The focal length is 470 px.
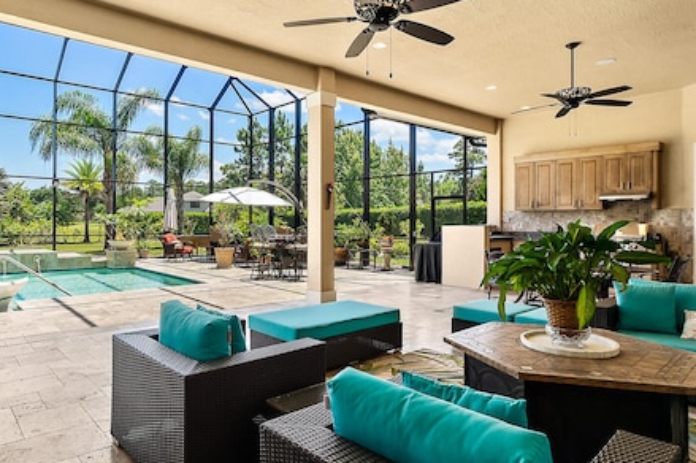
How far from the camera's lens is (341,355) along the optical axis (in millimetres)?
3772

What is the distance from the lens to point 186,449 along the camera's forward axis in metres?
1.85

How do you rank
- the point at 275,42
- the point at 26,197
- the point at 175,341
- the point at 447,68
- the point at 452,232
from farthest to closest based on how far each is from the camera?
1. the point at 26,197
2. the point at 452,232
3. the point at 447,68
4. the point at 275,42
5. the point at 175,341

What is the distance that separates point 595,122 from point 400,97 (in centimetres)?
353

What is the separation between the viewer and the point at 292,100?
13.5m

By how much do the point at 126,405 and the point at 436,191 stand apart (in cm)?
982

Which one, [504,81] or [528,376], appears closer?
[528,376]

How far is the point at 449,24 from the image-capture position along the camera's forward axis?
5194 mm

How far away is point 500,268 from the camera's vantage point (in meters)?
2.60

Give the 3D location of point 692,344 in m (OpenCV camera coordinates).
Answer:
(2.15, 0.72, 3.31)

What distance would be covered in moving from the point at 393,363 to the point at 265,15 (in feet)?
11.9

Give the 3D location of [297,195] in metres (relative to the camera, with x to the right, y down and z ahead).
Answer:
(-1.54, -1.06, 13.85)

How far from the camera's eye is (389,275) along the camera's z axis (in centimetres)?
1067

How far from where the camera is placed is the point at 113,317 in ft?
17.2

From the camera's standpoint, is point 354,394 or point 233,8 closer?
point 354,394

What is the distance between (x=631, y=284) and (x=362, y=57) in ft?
13.3

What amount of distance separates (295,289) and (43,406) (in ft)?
17.2

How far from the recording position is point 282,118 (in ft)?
47.0

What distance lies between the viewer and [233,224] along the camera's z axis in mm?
14190

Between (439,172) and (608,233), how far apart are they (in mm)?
8907

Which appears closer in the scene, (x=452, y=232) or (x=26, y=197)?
(x=452, y=232)

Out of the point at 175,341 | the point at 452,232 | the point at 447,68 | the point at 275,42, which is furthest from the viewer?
the point at 452,232

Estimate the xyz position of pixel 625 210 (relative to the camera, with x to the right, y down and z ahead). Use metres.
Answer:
(4.58, -0.36, 8.57)
